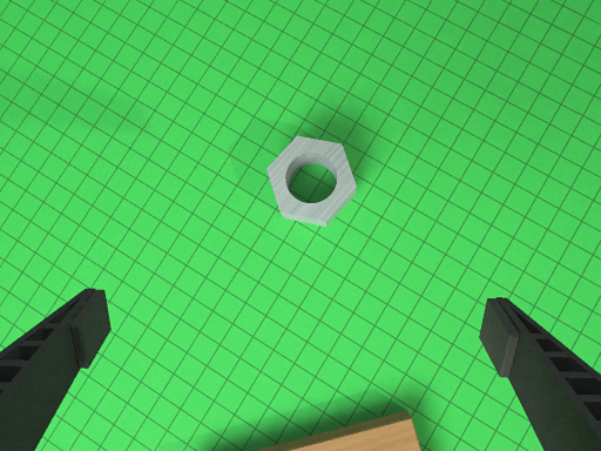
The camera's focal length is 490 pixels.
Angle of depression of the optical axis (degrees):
81
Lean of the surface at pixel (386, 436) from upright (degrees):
90
